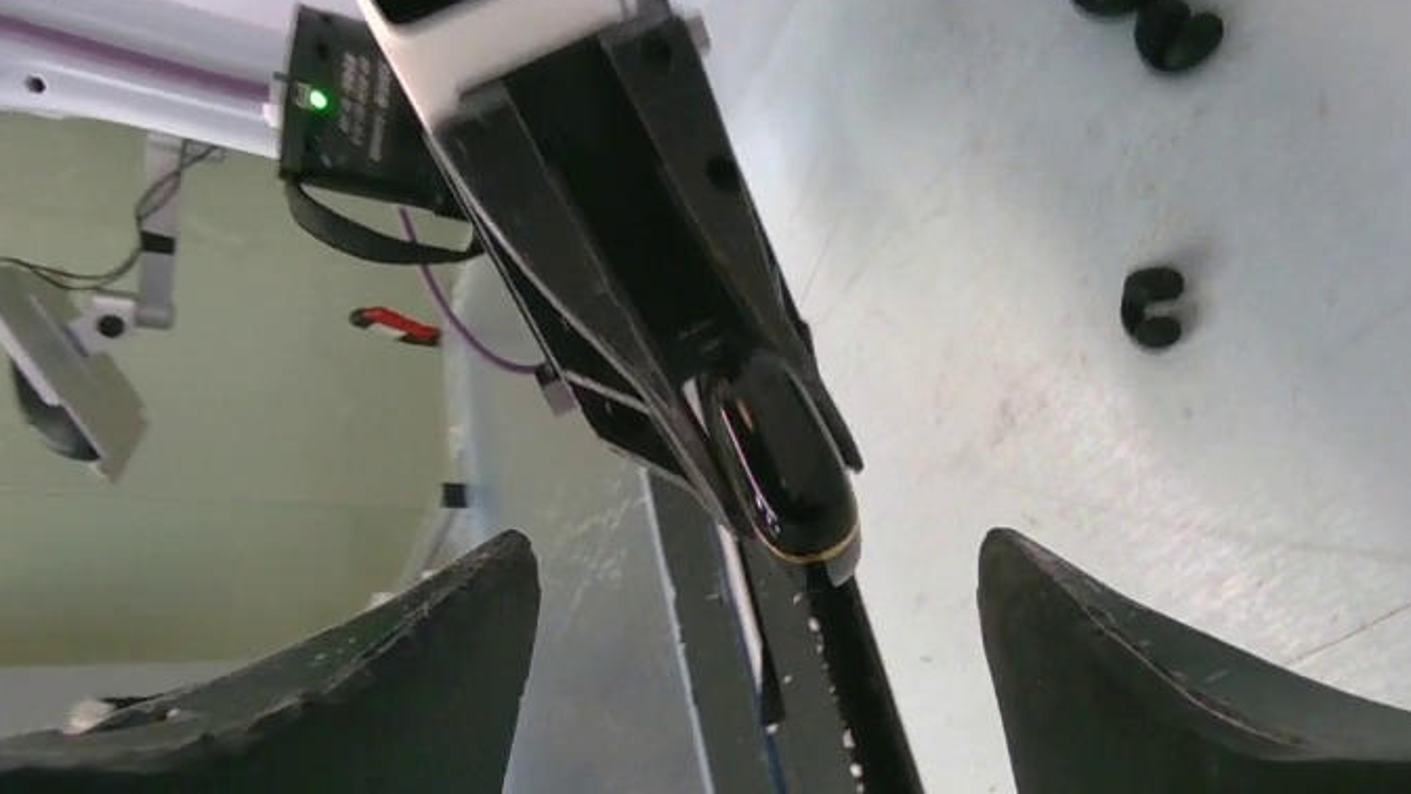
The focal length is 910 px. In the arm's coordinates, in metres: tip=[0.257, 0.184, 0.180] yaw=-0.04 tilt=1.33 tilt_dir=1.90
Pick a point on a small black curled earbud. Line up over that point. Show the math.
Small black curled earbud: at (1174, 32)
Going straight down, the gripper lands at: (1289, 589)
Gap right in the image ≈ -0.002 m
Gap up in the image ≈ 0.169 m
Image right, in the arm's axes = (cos(yaw), sin(yaw)) = (cos(-0.04), sin(-0.04)) = (0.999, -0.040)
Image up, in the arm's axes = (-sin(yaw), cos(yaw)) = (0.040, 0.999)
Move = gap right × image right + gap up × image up = -0.002 × (0.999, -0.040) + 0.169 × (0.040, 0.999) = (0.005, 0.169) m
Target = tip + move = (0.257, 0.184) + (0.005, 0.169) = (0.262, 0.353) m
Distance to move = √(0.005² + 0.169²) = 0.169 m
Lined up before the move (within 0.02 m)? 0.169 ≥ 0.02, so no
